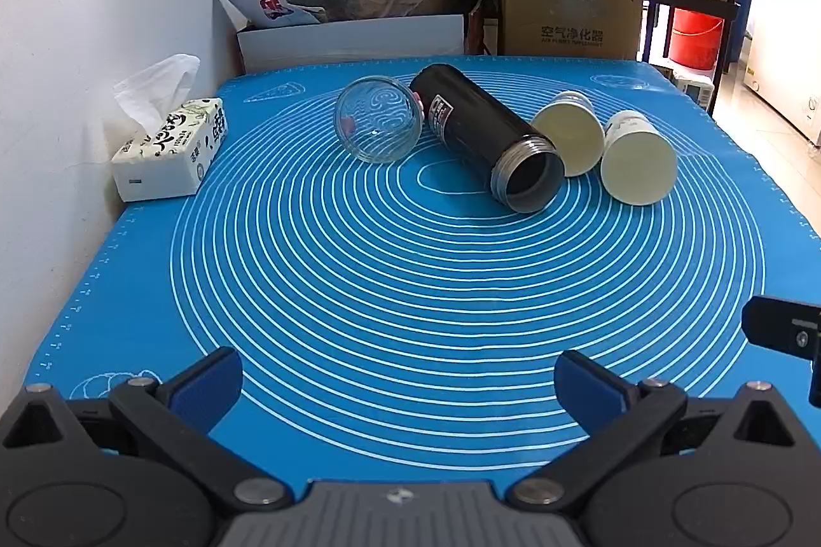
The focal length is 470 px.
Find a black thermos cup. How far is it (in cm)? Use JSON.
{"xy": [521, 164], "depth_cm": 35.6}
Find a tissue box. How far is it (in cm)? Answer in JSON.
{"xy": [168, 164], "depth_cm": 40.7}
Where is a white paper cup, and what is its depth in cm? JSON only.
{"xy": [638, 164], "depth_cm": 35.6}
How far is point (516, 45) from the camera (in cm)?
73.4
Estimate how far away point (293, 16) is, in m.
0.66
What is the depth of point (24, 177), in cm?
29.6
